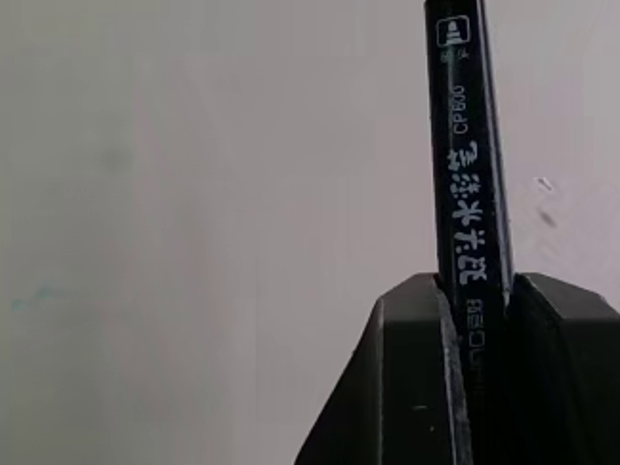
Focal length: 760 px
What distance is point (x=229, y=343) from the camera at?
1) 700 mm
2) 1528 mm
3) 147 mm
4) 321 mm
3
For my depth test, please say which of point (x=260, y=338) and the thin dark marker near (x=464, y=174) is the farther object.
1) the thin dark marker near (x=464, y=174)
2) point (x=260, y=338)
2
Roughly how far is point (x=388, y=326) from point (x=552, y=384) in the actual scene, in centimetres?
1.7 cm
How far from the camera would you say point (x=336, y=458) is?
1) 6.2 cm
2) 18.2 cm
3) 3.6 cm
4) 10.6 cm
1
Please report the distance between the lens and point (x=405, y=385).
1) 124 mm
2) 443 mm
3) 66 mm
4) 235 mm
3
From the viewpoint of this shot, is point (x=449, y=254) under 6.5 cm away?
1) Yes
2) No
2
